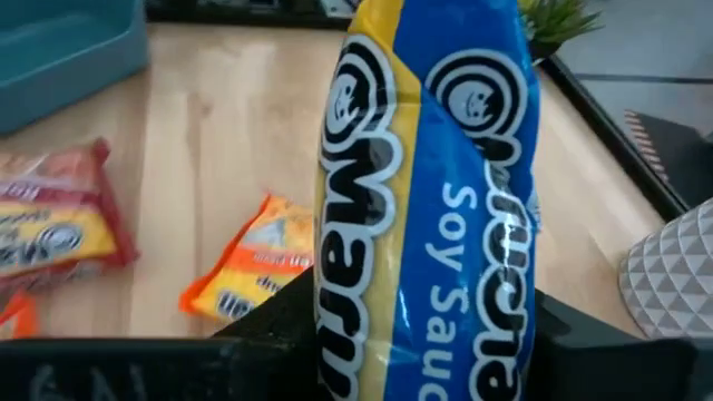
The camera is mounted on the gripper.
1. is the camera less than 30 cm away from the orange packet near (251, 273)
Yes
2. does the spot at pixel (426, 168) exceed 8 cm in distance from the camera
No
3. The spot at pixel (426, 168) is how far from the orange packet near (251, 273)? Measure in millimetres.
212 mm
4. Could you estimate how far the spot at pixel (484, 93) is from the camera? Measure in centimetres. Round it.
6 cm
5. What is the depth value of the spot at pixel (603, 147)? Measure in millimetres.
460 mm
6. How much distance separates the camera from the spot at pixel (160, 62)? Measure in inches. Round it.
15 in
